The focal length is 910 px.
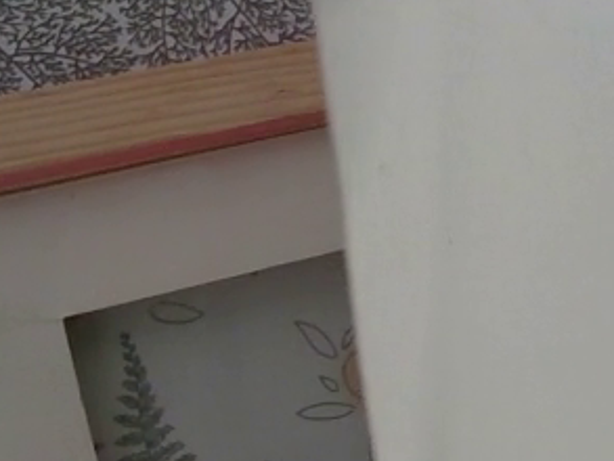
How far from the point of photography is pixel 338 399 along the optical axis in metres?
0.18

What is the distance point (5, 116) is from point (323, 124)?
0.201 feet

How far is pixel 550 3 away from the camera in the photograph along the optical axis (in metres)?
0.20

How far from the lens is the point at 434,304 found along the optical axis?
0.19m

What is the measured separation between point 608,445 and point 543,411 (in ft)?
0.05

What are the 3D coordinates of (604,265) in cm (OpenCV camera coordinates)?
(6.5, 0.7, 19.2)

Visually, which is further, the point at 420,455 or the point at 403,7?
the point at 403,7

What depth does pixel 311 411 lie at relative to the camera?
18.3cm

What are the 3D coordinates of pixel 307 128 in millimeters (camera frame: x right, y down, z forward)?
(1, -20, 189)

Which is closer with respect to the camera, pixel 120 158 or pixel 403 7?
pixel 120 158

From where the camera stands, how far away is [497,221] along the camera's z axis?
0.19 m

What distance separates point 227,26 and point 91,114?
4.0 centimetres

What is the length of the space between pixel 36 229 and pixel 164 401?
0.04m

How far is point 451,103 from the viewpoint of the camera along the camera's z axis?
0.20 meters

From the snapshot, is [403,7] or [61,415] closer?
[61,415]

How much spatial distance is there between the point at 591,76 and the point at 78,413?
13.0cm

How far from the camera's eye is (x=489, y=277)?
190mm

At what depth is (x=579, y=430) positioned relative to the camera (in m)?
0.18

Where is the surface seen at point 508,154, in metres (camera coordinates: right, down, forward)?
(0.044, -0.017, 0.196)

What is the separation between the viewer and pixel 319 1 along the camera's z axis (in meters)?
0.20
